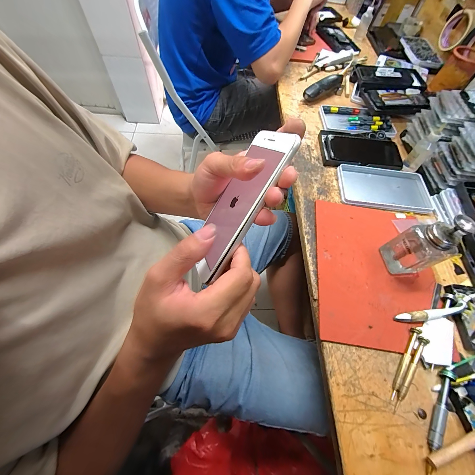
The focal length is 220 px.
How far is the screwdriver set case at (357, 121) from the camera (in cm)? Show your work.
Edge pixels: (319, 115), (393, 126)
Real span across the line of sight ≈ 19.6 cm
Apparent span = √((393 - 319)² + (126 - 115)²) = 75 px
Distance from the camera = focal length × real span / apparent span = 220 × 19.6 / 75 = 57.5 cm
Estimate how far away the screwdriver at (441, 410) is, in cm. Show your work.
Edge pixels: (448, 368), (432, 452)
Real span across the line of sight ≈ 11.0 cm
Apparent span = √((448 - 432)² + (452 - 368)²) = 86 px
Distance from the camera = focal length × real span / apparent span = 220 × 11.0 / 86 = 28.1 cm
